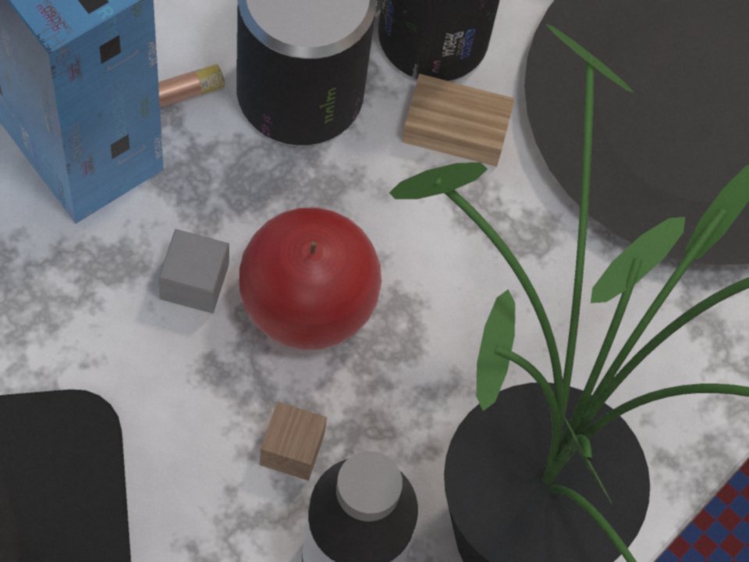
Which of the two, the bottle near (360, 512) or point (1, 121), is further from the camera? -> Point (1, 121).
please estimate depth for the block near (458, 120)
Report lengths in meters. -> Around 1.13 m.
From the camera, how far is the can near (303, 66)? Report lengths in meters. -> Around 1.05 m.
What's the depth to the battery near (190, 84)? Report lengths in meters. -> Around 1.14 m.
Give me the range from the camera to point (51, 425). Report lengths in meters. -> Around 1.05 m.
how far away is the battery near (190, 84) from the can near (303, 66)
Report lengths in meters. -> Around 0.11 m.
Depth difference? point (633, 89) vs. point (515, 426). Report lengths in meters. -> Around 0.18 m.
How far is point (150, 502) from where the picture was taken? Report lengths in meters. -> Around 1.05 m.
